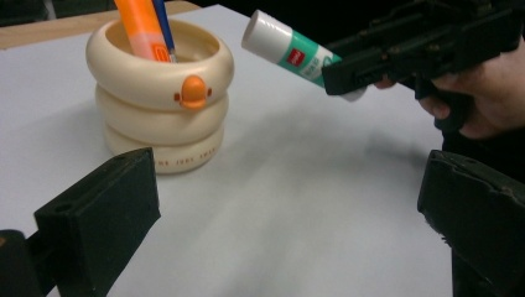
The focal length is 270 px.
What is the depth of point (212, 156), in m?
0.245
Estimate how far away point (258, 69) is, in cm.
40.8
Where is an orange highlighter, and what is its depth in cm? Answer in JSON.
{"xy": [138, 12], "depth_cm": 18.8}
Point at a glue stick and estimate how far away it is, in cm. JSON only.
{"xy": [277, 43], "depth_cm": 17.4}
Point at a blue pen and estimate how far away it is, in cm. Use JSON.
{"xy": [162, 16], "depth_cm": 20.8}
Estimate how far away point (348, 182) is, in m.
0.275
